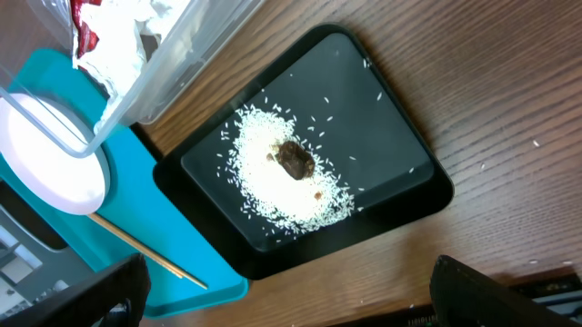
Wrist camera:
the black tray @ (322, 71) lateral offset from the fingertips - 29 mm to the right
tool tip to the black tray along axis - 205 mm
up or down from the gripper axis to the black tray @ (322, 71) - up
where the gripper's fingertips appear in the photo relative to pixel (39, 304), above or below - above
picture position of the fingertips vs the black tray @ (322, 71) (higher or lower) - lower
